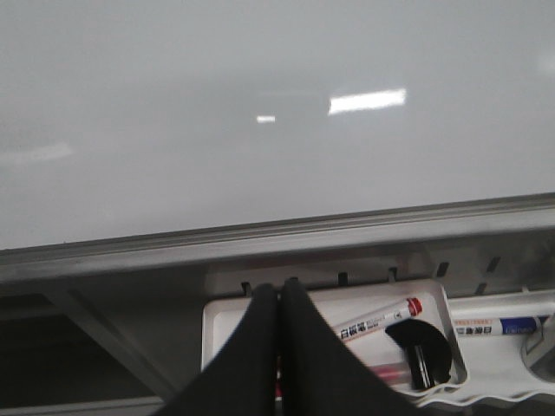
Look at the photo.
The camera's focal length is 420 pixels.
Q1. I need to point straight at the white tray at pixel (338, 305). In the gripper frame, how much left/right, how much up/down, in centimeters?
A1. 5.1 centimeters right; 13.8 centimeters down

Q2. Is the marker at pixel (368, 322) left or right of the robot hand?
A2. Right

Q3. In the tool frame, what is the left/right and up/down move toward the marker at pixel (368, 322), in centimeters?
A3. 7.3 centimeters right; 14.3 centimeters down

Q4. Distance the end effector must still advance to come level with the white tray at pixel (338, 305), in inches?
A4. About 8.0 inches

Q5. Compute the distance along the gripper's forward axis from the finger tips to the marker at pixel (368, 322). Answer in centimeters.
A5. About 18.7 centimeters

